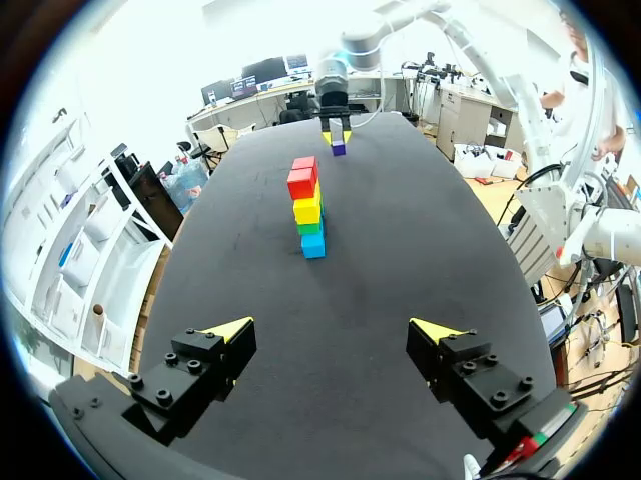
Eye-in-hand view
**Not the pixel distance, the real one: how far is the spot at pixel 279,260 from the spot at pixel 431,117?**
283.3 cm

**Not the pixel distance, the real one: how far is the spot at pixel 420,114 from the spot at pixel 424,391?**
289.1 cm

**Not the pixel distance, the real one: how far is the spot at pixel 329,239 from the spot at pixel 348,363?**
19.4 cm

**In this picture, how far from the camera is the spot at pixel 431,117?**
214.1 cm

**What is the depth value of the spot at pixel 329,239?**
34.3 cm

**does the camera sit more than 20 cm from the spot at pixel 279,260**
yes

